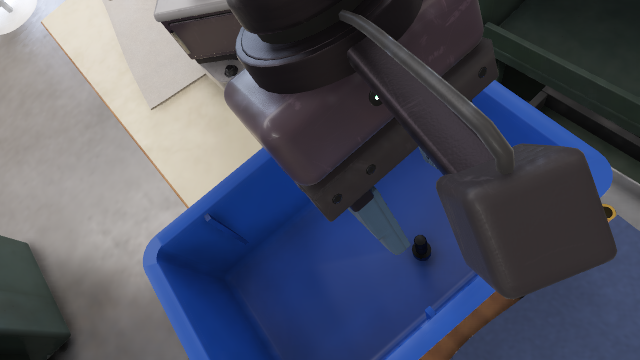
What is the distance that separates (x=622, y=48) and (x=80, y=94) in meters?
2.37

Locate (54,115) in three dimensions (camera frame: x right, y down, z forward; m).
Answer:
(-1.433, -0.348, 2.183)

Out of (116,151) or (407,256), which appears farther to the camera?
(116,151)

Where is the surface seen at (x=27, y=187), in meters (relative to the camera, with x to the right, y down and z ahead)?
(-1.461, 0.037, 2.020)

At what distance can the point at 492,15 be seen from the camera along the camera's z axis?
1.04m

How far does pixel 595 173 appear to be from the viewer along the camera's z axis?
0.25m

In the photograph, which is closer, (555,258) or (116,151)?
(555,258)

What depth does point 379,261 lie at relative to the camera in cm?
35.7

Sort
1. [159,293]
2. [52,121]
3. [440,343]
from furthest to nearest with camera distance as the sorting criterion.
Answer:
[52,121], [440,343], [159,293]

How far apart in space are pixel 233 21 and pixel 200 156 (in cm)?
23.7

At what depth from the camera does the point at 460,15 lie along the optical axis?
14.4cm

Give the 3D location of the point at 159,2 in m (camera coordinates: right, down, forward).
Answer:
(-0.253, -0.280, 0.638)

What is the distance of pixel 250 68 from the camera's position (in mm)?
138

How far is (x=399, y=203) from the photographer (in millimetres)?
373

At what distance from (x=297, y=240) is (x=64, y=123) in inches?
87.70

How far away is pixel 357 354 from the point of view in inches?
13.06

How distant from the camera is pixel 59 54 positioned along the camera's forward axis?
7.832ft

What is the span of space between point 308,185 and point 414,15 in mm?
70

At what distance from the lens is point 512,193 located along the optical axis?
0.241 feet

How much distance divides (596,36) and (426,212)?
37.70 inches

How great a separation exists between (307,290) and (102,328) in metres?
1.58

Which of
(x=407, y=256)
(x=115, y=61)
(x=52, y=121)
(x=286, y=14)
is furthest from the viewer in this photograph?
(x=52, y=121)

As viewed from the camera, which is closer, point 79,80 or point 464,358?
point 464,358
